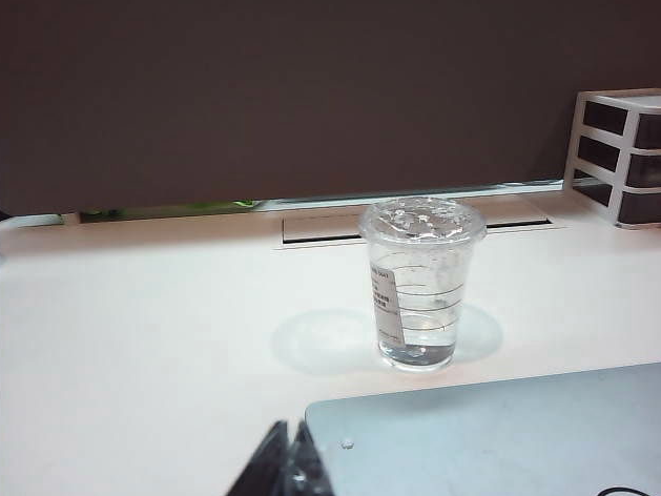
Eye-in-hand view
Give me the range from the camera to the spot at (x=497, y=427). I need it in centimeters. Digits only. 29.9
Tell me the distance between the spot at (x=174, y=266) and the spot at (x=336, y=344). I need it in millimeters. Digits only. 256
